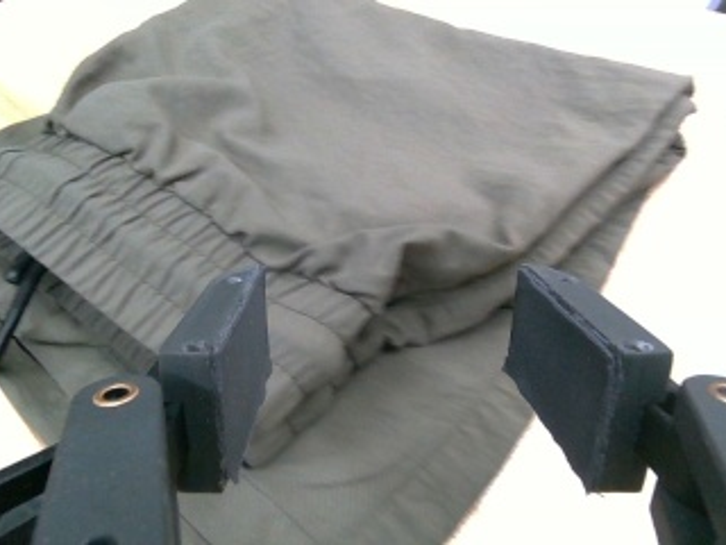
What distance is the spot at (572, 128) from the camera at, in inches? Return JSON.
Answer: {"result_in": 8.6}
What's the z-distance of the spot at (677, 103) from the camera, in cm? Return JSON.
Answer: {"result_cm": 22.7}
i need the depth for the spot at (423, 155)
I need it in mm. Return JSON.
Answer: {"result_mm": 213}
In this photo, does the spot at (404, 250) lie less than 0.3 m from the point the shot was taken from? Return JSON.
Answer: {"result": true}
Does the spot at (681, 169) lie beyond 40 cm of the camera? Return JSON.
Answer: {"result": false}
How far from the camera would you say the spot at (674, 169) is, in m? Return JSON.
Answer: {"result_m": 0.216}
